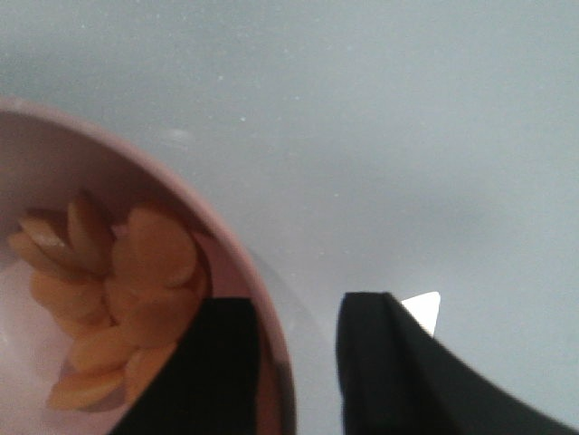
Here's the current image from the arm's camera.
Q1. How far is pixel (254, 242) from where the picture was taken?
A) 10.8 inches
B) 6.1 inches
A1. B

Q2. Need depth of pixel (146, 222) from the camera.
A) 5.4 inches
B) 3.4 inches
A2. A

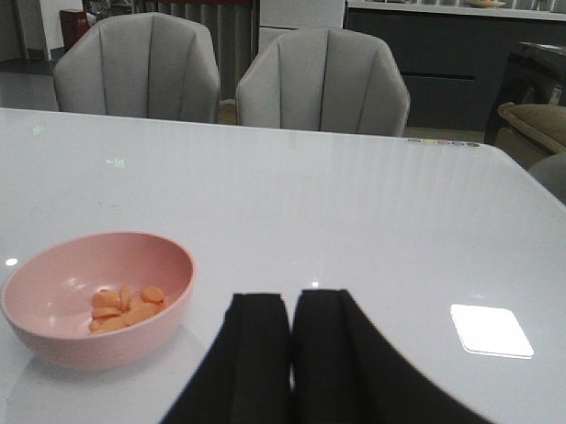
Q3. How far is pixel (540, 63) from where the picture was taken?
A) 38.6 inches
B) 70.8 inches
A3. B

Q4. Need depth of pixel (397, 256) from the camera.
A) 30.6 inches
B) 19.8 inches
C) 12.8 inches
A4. B

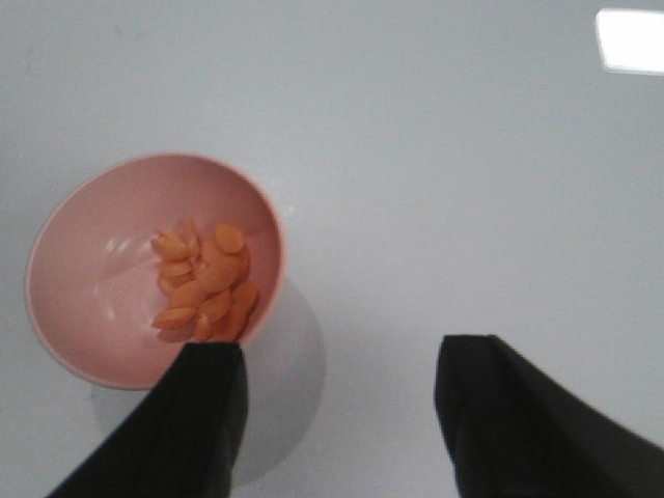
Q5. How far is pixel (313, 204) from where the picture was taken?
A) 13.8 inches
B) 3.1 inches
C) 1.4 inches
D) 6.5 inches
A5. A

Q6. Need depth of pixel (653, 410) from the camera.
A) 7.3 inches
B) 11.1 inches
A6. B

